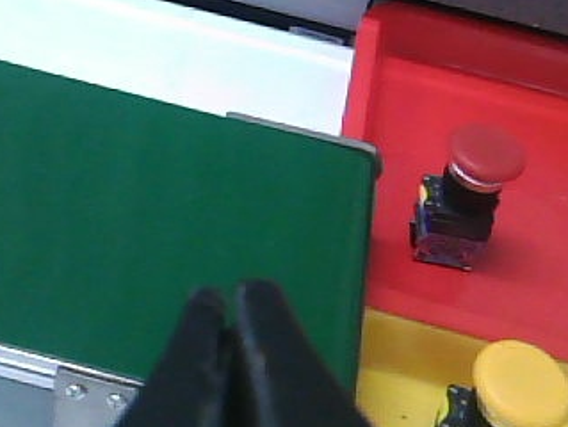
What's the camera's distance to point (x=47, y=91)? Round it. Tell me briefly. 16 inches, roughly.
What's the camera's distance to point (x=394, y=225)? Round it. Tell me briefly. 19 inches, roughly.
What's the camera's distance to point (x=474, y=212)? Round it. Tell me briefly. 18 inches, roughly.
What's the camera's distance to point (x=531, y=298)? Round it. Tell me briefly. 19 inches, roughly.
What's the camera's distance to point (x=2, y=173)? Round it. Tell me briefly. 15 inches, roughly.
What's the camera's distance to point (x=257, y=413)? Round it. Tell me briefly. 3 inches, roughly.
